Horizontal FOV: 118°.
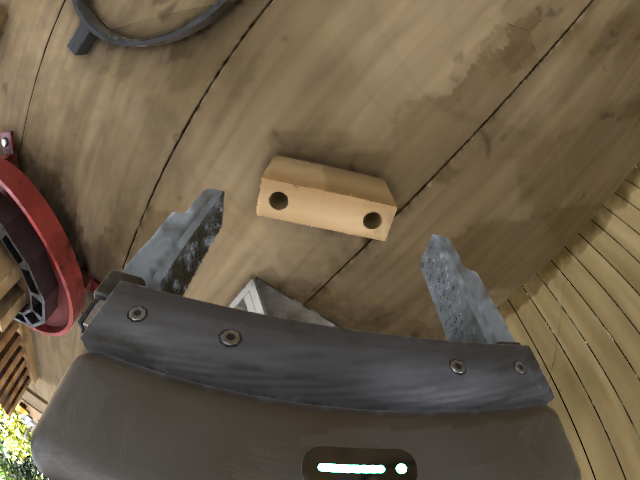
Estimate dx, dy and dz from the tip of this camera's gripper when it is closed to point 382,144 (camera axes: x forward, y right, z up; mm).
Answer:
(51, 39, 60)

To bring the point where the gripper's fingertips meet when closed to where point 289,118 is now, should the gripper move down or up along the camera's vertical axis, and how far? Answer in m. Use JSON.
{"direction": "up", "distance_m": 0.076}

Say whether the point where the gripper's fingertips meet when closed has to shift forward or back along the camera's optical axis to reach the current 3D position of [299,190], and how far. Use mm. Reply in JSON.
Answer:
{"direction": "forward", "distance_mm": 20}

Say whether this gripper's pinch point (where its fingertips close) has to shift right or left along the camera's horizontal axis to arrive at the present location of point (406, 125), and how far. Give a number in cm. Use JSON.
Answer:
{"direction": "right", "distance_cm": 5.5}

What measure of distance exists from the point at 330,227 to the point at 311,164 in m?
0.051

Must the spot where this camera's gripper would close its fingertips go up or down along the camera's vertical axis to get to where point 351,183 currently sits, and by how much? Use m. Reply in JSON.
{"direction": "up", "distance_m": 0.030}

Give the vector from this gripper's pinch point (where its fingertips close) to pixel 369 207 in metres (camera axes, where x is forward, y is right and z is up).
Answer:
(0.024, 0.025, 0.013)

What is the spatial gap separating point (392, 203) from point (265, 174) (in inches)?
3.00

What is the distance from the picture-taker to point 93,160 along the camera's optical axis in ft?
0.685

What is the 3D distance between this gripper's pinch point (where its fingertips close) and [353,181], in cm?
5.7

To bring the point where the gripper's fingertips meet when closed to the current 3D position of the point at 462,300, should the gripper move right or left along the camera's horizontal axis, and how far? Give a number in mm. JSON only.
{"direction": "right", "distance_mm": 52}

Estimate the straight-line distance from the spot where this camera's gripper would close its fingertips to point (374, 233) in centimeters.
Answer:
4.4

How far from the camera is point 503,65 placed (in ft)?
0.550

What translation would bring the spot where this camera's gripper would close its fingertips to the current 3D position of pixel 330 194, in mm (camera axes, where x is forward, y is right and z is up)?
(21, 2, 20)

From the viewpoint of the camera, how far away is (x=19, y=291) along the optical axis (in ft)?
0.704

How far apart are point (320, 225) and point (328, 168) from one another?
0.156 ft

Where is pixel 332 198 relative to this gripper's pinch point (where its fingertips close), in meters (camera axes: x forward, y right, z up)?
(0.022, 0.003, 0.018)

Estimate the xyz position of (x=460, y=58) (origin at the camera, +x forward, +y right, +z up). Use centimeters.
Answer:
(16.9, 9.4, 12.2)

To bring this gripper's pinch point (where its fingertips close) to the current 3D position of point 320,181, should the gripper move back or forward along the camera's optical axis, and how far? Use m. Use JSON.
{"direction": "forward", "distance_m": 0.031}

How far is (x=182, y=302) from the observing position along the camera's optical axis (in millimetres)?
62
